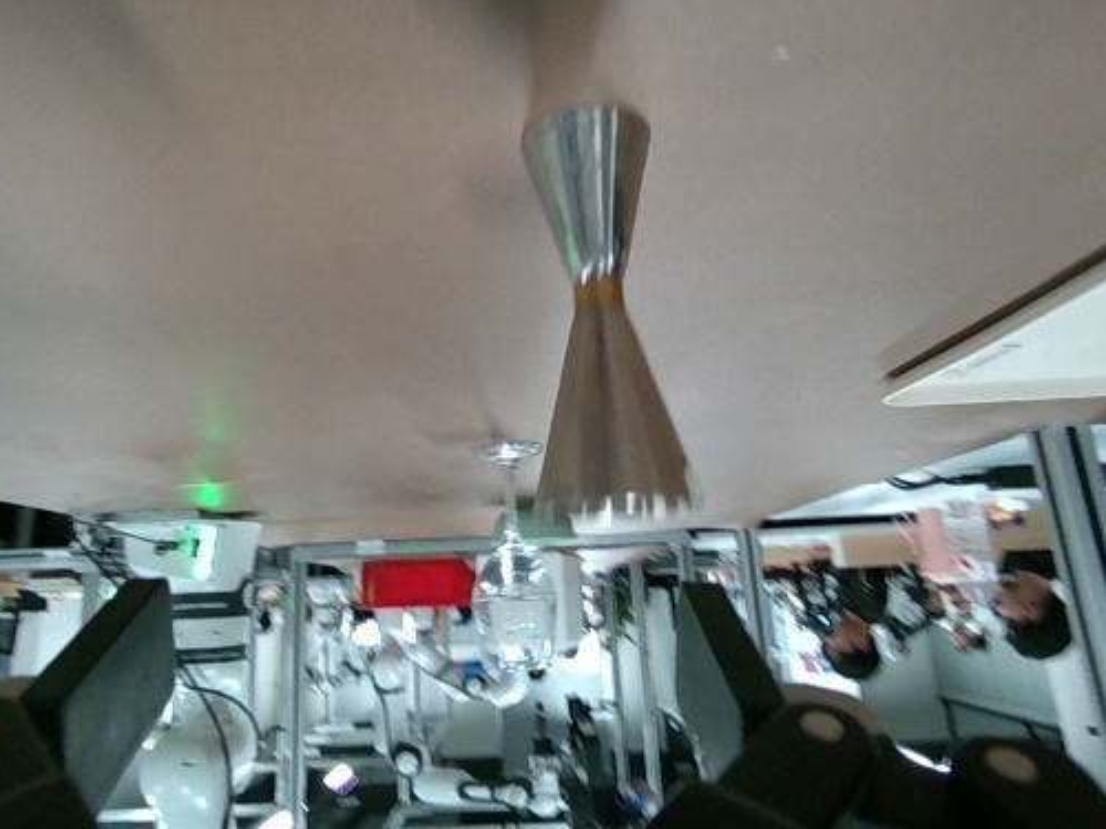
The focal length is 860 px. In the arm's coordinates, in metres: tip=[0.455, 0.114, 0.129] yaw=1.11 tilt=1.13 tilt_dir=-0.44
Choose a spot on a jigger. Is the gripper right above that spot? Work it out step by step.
Jigger: pixel (593, 323)
Where the gripper would land: (403, 30)
Offset right in the picture ≈ 0.048 m
Offset up in the picture ≈ -0.056 m
Picture right, in the arm's axes = (cos(yaw), sin(yaw)) = (cos(1.11), sin(1.11)) = (0.445, 0.896)
Picture up, in the arm's axes = (-sin(yaw), cos(yaw)) = (-0.896, 0.445)
Move = offset right × picture right + offset up × picture up = 0.048 × (0.445, 0.896) + (-0.056) × (-0.896, 0.445) = (0.072, 0.018) m
Target = tip + move = (0.455, 0.114) + (0.072, 0.018) = (0.527, 0.132) m
Length of the move = √(0.072² + 0.018²) = 0.074 m
Lined up (within 0.02 m)? 0.074 ≥ 0.02, so no
